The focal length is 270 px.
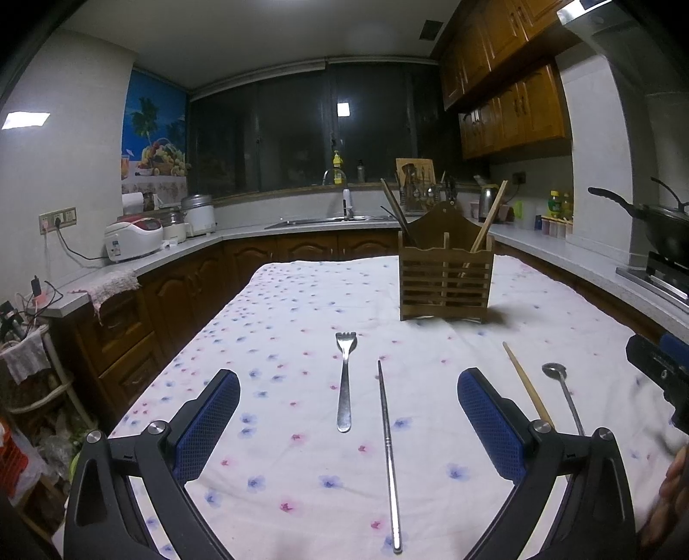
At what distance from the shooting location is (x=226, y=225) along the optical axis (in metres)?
2.007

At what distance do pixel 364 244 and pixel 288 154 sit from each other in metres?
1.177

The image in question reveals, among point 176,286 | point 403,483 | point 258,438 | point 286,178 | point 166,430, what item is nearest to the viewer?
point 166,430

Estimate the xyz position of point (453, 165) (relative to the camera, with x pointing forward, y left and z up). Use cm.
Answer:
(191.2, -87.3, 108.3)

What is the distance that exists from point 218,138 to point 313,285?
7.223 feet

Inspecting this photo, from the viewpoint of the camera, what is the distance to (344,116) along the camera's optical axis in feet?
6.074

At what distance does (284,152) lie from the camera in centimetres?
196.5

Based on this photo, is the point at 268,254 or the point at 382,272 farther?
the point at 268,254

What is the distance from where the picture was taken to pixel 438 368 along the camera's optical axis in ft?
0.985

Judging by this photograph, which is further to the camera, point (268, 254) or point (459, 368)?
point (268, 254)

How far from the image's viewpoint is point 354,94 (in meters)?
1.774

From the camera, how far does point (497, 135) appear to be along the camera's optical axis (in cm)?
123.7

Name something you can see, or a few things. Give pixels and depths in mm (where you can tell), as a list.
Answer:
- metal spoon [555, 370]: 250 mm
- wooden chopstick [527, 384]: 244 mm
- slatted wooden utensil holder [445, 276]: 390 mm
- metal chopstick [389, 453]: 195 mm
- sink [331, 220]
- metal fork [344, 379]: 295 mm

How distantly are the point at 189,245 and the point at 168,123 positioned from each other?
137.8cm

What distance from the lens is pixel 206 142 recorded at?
1899mm

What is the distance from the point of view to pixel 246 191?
2.066 metres

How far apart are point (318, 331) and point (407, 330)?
0.136 meters

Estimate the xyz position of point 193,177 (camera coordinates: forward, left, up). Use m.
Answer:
(1.982, 1.427, 1.092)
